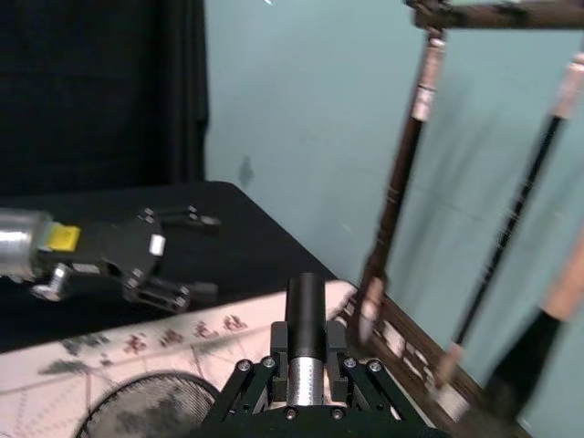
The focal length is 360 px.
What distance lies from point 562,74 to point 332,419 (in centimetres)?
31.7

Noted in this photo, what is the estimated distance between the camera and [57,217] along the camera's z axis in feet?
1.925

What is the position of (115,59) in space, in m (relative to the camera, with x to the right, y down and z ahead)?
(-0.421, -0.387, 0.862)

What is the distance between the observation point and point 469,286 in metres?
0.365

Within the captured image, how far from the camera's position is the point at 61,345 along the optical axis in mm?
363

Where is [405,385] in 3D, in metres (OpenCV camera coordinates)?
(0.098, 0.140, 0.301)

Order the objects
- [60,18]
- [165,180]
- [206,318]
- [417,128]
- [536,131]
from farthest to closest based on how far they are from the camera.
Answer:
[165,180] → [60,18] → [206,318] → [536,131] → [417,128]

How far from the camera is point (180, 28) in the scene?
85.1 centimetres

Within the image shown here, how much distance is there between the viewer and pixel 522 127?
308 mm

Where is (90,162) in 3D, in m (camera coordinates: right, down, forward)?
(-0.513, -0.146, 0.923)

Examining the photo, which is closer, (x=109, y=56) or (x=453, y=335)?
(x=453, y=335)

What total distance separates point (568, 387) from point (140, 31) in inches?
40.04

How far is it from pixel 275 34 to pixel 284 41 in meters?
0.031

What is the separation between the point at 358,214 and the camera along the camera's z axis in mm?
484

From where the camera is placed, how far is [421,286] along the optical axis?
0.414 meters

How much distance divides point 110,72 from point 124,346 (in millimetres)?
745

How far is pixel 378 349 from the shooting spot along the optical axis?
0.328m

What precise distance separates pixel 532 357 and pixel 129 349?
35.0cm

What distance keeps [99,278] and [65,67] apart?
0.610 m

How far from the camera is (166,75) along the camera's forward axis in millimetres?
889

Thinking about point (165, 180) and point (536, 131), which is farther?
point (165, 180)

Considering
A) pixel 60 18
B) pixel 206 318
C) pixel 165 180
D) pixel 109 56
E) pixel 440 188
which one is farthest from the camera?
pixel 165 180

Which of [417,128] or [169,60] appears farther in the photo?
[169,60]
